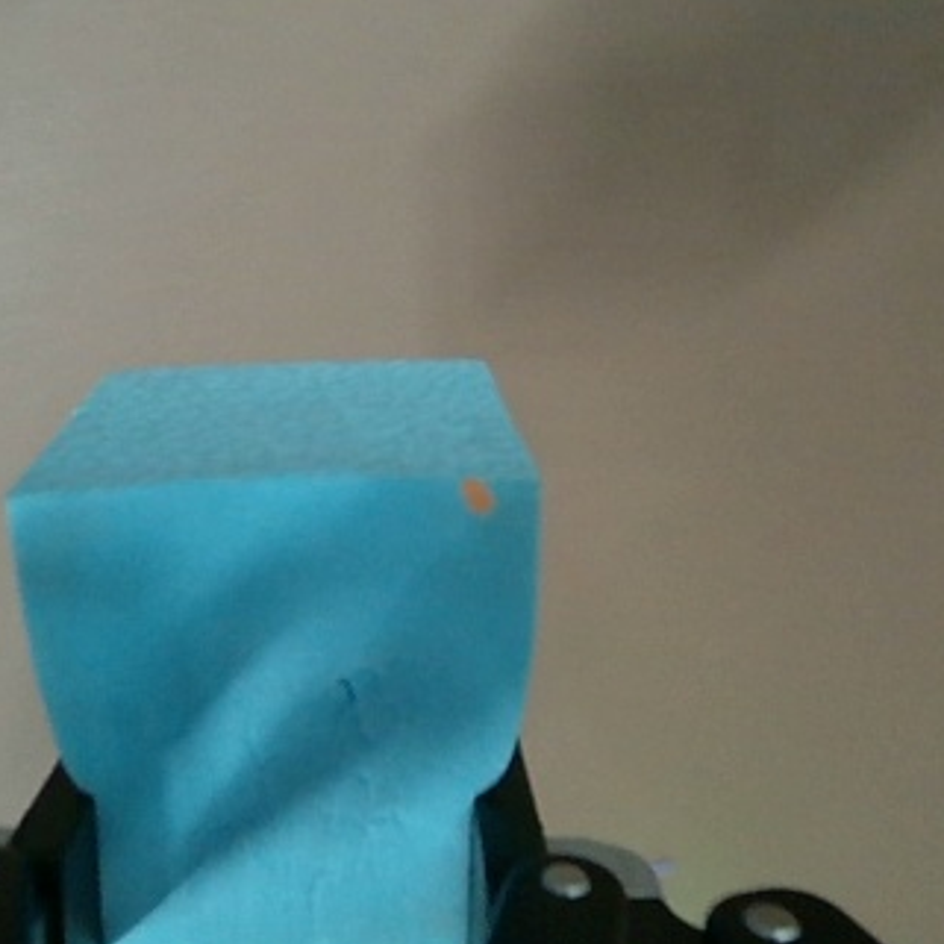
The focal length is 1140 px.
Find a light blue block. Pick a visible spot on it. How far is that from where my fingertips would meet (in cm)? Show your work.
Where the fingertips would meet: pixel (296, 816), depth ≈ 16.4 cm
Light blue block: pixel (277, 563), depth ≈ 12.2 cm
Ahead = object depth − fingertip depth = 12.2 − 16.4 = -4.2 cm
Right of the fingertips ≈ 0.1 cm
Down from the fingertips ≈ -4.3 cm
Distance = √(ahead² + right² + down²) = √((-4.2)² + 0.1² + (-4.3)²) = 6.0 cm
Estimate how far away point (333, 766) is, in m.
0.130
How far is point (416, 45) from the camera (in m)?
0.286
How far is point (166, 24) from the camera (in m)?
0.287
